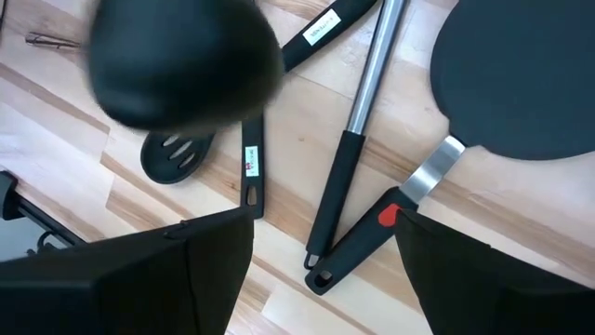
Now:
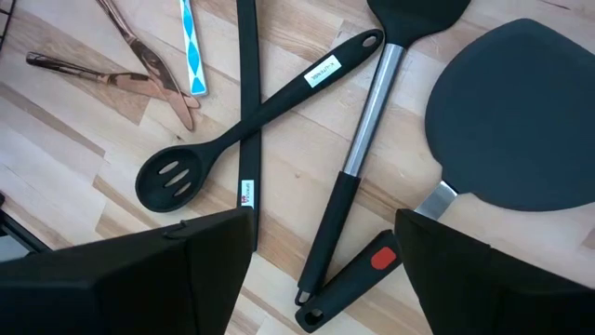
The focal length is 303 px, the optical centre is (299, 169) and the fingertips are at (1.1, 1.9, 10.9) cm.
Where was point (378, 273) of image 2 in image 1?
[385, 231]
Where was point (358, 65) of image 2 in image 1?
[358, 19]
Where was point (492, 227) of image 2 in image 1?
[502, 179]
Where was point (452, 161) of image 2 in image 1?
[459, 113]
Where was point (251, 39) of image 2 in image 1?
[248, 2]
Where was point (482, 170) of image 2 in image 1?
[491, 121]
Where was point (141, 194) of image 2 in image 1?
[147, 167]
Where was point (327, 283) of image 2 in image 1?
[336, 244]
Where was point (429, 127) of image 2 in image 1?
[435, 79]
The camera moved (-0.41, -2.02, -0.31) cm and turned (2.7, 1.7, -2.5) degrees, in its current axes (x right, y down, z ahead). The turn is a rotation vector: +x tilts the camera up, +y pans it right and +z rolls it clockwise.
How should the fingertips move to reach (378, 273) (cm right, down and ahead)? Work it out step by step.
In image 1: (385, 231)
Lens distortion: small
Without the rotation = (385, 231) rotated by (-2.7, -1.7, 2.5) degrees = (373, 249)
Disparity in y = 249 − 273 = -24 px
Pixels from centre = 249 − 169 = 80 px
Depth = (focal length × move down − pixels from centre × move ahead) ÷ disparity = (303 × (-2.02) − 80 × (-0.31)) ÷ (-24) = (-612.06 − (-24.8)) ÷ (-24) = -587.26 ÷ (-24) = 24.5 cm
Right of the camera = (x − centre x) × depth ÷ focal length = (378 − 299) × 24.5 ÷ 303 = 6.4 cm
Down from the camera = (y − centre y) × depth ÷ focal length = (273 − 169) × 24.5 ÷ 303 = 8.4 cm
From the fingertips = (right, down, depth) − fingertips = (6.4, 8.4, 24.5) − (1.1, 1.9, 10.9) = (5.3, 6.5, 13.6) cm
Is that point where the fingertips would close? no
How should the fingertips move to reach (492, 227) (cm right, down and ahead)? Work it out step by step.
In image 1: (502, 179)
Lens distortion: small
Without the rotation = (502, 179) rotated by (-2.7, -1.7, 2.5) degrees = (489, 202)
Disparity in y = 202 − 227 = -25 px
Pixels from centre = 202 − 169 = 33 px
Depth = (focal length × move down − pixels from centre × move ahead) ÷ disparity = (303 × (-2.02) − 33 × (-0.31)) ÷ (-25) = (-612.06 − (-10.23)) ÷ (-25) = -601.83 ÷ (-25) = 24.1 cm
Right of the camera ≈ 15.5 cm
Down from the camera ≈ 4.7 cm
From the fingertips = (right, down, depth) − fingertips = (15.5, 4.7, 24.1) − (1.1, 1.9, 10.9) = (14.4, 2.8, 13.2) cm
Is that point where the fingertips would close? no
